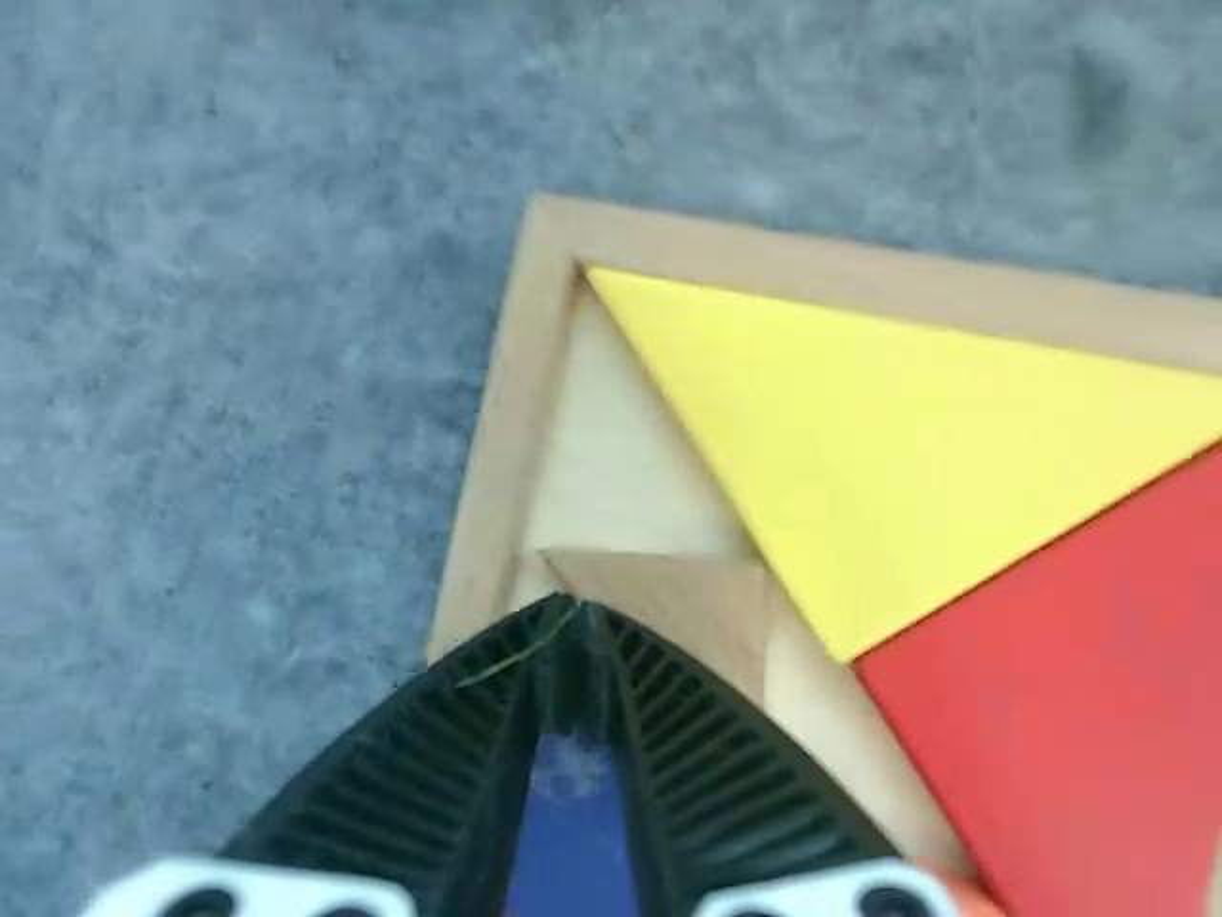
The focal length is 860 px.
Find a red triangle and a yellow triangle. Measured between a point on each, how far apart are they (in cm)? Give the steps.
Red triangle: pixel (1070, 669), depth ≈ 11.5 cm
Yellow triangle: pixel (860, 440), depth ≈ 12.2 cm
Difference in the image plane ≈ 4.0 cm
Depth difference = 12.2 − 11.5 = 0.7 cm
Total distance = √(difference in the image plane² + depth difference²) = √(4.0² + 0.7²) = 4.1 cm
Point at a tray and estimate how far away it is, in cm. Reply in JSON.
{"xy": [493, 440], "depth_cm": 13.2}
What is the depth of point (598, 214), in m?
0.131
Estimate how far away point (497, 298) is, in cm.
14.3
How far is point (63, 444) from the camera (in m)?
0.157
